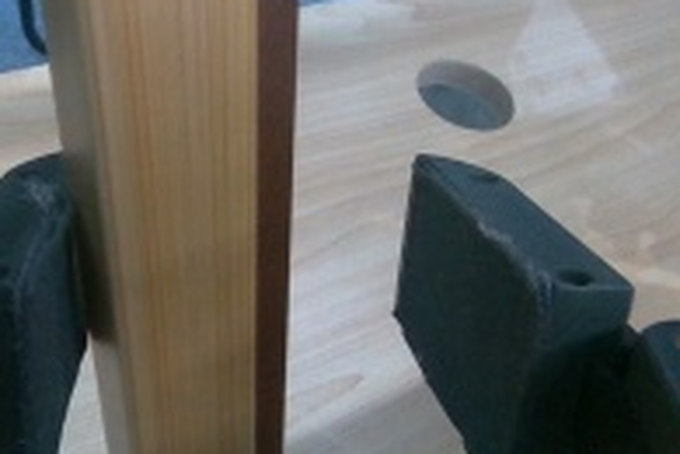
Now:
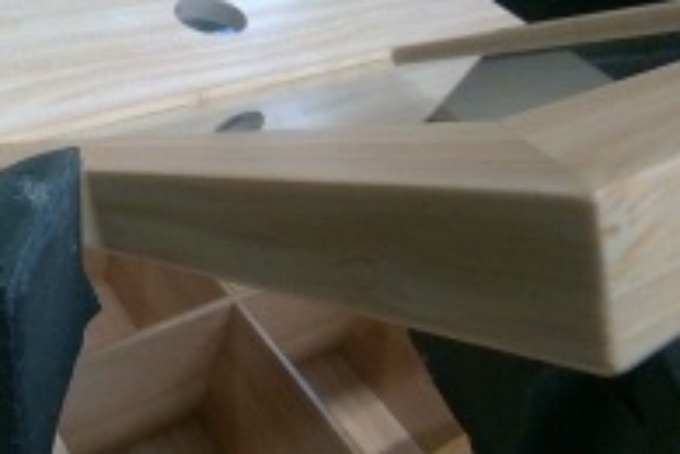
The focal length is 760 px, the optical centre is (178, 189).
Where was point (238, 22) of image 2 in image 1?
[504, 106]
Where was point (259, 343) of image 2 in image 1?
out of view
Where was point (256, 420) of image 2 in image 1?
out of view
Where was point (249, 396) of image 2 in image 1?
out of view
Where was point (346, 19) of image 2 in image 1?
[643, 91]
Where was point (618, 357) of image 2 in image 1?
moved
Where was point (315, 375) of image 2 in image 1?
out of view
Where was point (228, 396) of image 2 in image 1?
out of view
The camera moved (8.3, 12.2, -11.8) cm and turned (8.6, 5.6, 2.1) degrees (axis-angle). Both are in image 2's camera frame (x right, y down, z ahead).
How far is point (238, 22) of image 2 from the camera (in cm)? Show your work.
In image 1: (504, 106)
Lens distortion: small
With the camera's turn undone = (504, 106) rotated by (-8.6, -5.6, -2.1) degrees = (417, 211)
Parallax in y = 211 - 22 = 189 px
Pixels from centre = 211 - 189 = 22 px
Depth = (focal length × move down - pixels from centre × move ahead) / parallax = (760 × 12.2 - 22 × (-11.8)) / 189 = (9272 - (-259.6)) / 189 = 9531.6 / 189 = 50.4 cm
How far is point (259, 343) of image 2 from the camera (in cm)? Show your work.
In image 1: out of view, so can't triangulate
Estimated depth ≈ 22.7 cm
